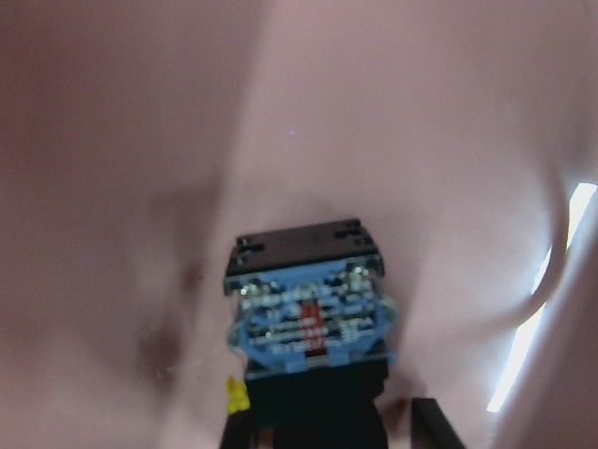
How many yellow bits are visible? Just one
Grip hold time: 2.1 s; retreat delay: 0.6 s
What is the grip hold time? 2.1 s
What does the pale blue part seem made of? It seems to be made of translucent plastic.
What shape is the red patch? A narrow upright rectangle
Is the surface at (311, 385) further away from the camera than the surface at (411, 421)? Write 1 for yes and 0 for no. 0
